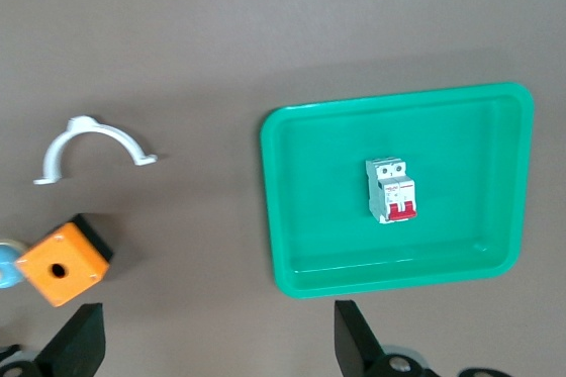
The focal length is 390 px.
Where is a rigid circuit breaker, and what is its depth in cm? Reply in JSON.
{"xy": [390, 191], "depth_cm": 45.6}
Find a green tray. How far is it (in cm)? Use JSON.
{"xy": [278, 225], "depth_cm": 50.3}
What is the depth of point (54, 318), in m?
0.568
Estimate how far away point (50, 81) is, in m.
0.473
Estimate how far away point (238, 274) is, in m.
0.554
